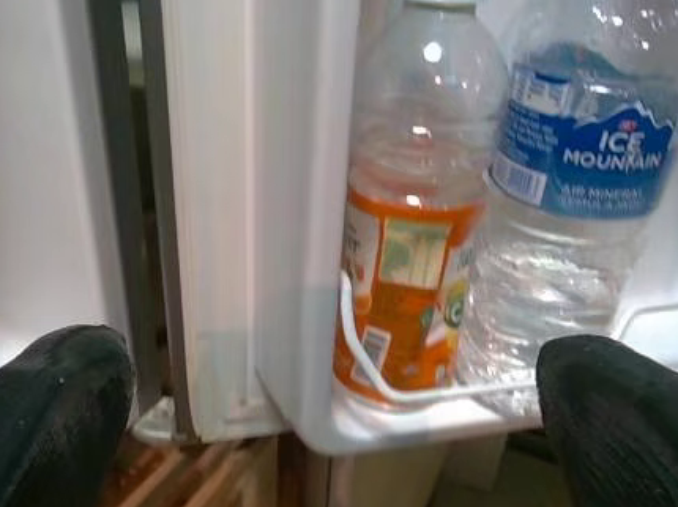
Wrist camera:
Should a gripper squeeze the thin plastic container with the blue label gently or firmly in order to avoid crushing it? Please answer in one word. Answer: Gently
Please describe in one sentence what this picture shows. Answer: The picture shows two transparent plastic bottles, one with an orange label and one with a blue label, standing in a white door shelf between two dark gripper fingers.
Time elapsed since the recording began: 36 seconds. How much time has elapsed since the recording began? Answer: The elapsed time is 36 seconds.
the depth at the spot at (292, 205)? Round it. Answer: 9 in
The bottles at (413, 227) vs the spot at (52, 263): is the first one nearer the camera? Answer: yes
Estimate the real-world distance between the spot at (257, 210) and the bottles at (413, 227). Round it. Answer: 2 in
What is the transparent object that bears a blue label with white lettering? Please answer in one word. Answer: Bottle
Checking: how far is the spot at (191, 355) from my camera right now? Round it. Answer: 12 in
